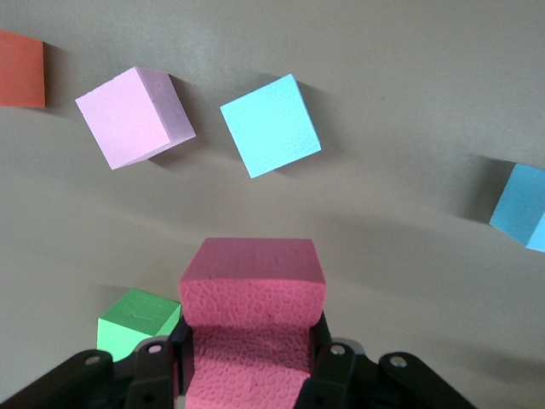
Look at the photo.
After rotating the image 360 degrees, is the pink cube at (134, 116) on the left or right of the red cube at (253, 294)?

left

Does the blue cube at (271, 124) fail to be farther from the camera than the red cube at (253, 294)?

no

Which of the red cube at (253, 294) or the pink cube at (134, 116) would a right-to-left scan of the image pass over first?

the red cube

